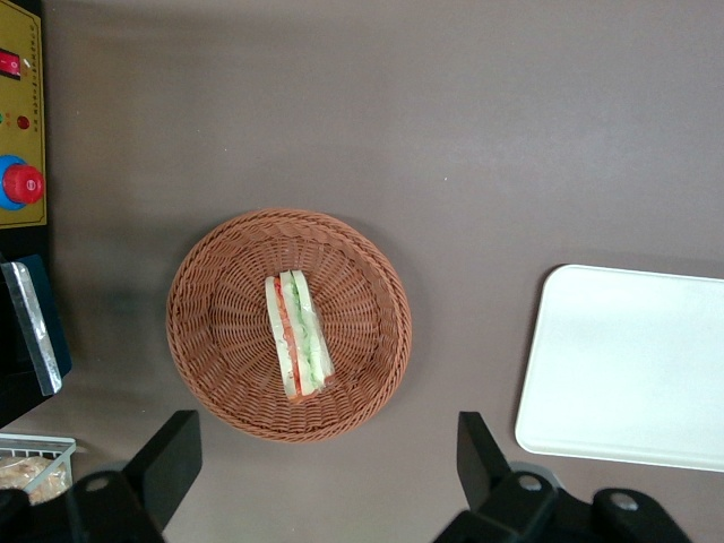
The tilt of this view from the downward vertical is 12°.
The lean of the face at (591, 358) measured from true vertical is 90°.
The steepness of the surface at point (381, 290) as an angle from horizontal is 61°.
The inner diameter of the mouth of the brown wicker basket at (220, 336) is 27cm.
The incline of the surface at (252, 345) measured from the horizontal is 1°.
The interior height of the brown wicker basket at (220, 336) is 5cm.
